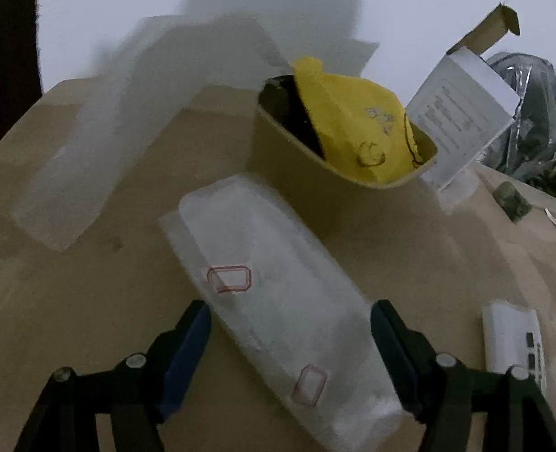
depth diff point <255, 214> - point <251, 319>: 28 mm.
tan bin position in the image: <312, 158>
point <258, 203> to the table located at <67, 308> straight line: 120 mm.
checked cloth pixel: No checked cloth visible.
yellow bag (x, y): <356, 122>
